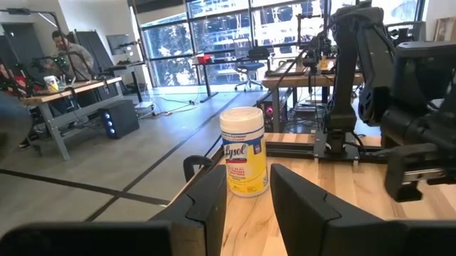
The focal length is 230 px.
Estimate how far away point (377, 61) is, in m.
0.376
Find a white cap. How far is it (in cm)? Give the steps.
Pixel: (241, 119)
Edges: (220, 120), (263, 120)
Size in the image = 263 - 220 = 43 px
Actual size ≈ 9.9 cm
Distance from the camera = focal length × actual size / size in the image = 230 × 9.9 / 43 = 53.0 cm
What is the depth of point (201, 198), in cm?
7.0
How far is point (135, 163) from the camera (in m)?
2.735
